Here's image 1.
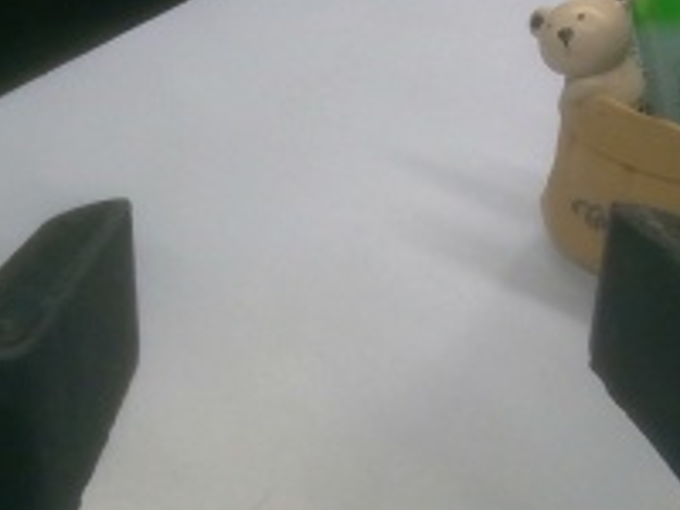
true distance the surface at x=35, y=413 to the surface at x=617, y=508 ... 0.191 m.
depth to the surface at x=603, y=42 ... 0.221 m.
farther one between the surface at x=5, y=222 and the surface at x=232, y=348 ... The surface at x=5, y=222.
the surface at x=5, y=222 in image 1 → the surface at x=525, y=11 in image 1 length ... 0.322 m.
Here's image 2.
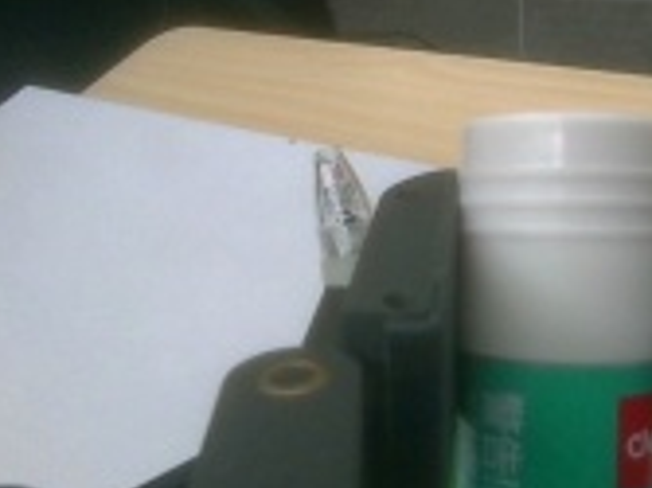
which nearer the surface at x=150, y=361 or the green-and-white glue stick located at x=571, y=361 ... The green-and-white glue stick located at x=571, y=361.
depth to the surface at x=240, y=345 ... 0.299 m.
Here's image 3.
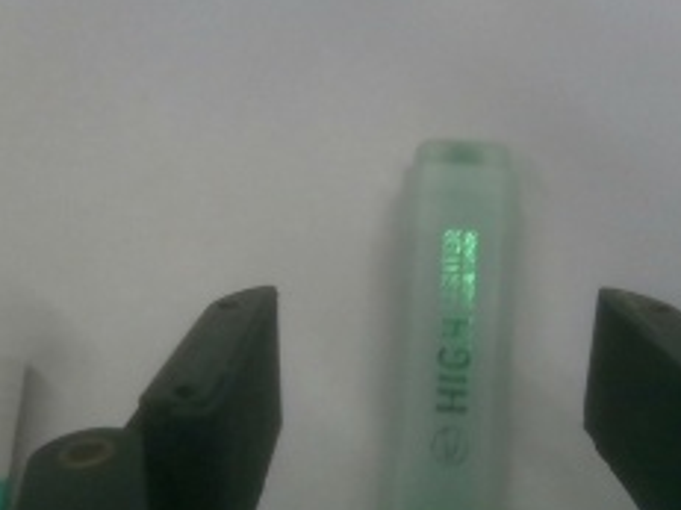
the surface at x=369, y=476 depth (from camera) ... 0.133 m.
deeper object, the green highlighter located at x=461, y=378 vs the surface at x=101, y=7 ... The surface at x=101, y=7.
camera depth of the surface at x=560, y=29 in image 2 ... 1.583 m.
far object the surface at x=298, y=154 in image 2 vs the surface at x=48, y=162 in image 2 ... The surface at x=48, y=162 in image 2.
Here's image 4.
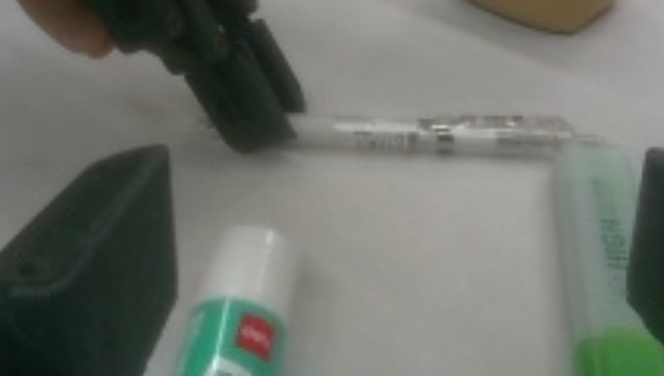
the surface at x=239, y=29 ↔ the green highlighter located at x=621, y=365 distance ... 0.159 m.
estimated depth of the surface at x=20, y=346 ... 0.066 m.
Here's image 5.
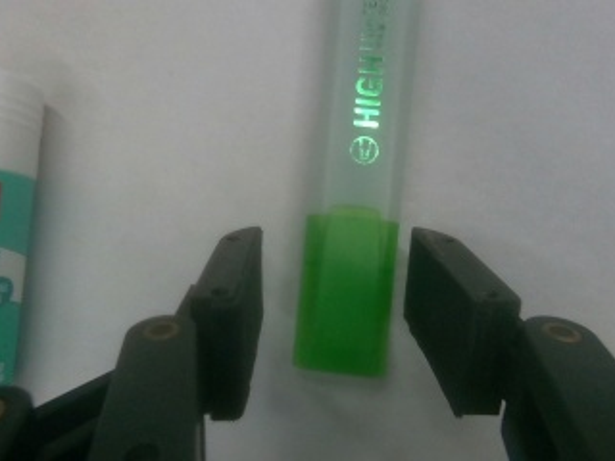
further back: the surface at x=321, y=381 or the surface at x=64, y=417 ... The surface at x=321, y=381.
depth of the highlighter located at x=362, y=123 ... 0.106 m.
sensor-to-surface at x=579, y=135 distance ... 0.120 m.
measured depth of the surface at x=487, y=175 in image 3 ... 0.131 m.
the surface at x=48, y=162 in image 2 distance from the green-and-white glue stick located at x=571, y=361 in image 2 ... 0.383 m.
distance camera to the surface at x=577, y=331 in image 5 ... 0.067 m.
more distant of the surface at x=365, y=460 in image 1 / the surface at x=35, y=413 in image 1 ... The surface at x=365, y=460 in image 1.
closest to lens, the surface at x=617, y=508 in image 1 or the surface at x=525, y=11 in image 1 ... The surface at x=617, y=508 in image 1.
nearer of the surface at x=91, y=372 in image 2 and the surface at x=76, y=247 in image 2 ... The surface at x=91, y=372 in image 2.
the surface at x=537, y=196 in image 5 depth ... 0.119 m.
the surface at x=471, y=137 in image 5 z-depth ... 0.121 m.
